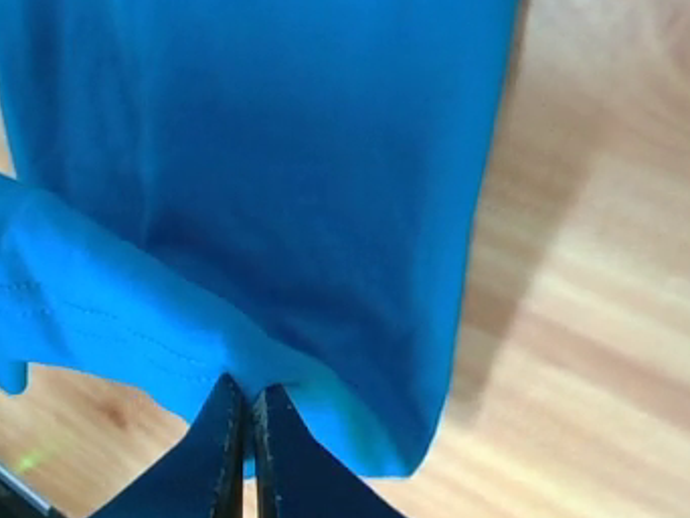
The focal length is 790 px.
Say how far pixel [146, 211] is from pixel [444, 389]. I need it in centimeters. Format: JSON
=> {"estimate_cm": 11.5}
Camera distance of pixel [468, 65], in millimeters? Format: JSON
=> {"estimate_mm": 190}
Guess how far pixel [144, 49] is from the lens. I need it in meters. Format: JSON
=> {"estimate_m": 0.238}
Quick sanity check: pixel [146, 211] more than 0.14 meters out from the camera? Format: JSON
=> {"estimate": true}
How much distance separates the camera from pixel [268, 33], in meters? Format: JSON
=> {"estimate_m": 0.214}
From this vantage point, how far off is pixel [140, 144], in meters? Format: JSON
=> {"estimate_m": 0.258}
